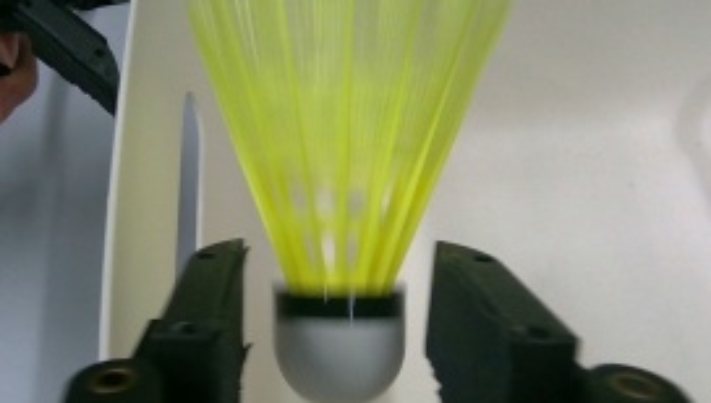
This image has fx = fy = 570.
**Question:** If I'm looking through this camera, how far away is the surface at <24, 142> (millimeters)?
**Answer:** Approximately 298 millimeters.

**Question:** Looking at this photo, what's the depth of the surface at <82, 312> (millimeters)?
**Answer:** The depth is 254 millimeters.

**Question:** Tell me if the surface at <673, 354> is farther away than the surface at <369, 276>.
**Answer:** Yes.

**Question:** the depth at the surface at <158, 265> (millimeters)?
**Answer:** About 131 millimeters.

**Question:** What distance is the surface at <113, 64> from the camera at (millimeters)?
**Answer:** Roughly 162 millimeters.

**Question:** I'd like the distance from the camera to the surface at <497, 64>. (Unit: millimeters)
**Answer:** That's 269 millimeters.

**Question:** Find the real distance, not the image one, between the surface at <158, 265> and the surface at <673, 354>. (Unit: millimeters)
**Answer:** It's about 216 millimeters.

